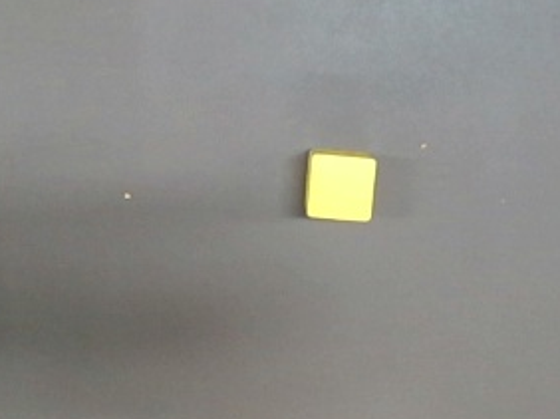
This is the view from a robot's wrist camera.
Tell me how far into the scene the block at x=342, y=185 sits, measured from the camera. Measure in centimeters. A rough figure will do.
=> Roughly 59 cm.
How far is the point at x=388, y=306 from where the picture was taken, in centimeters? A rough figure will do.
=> I'd say 66 cm.
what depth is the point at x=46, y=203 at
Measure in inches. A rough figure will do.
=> Somewhere near 25 in.
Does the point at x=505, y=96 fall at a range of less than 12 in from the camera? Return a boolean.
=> False
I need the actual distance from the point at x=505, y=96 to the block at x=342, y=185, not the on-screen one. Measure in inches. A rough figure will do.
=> roughly 6 in
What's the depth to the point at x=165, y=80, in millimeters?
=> Approximately 622 mm.
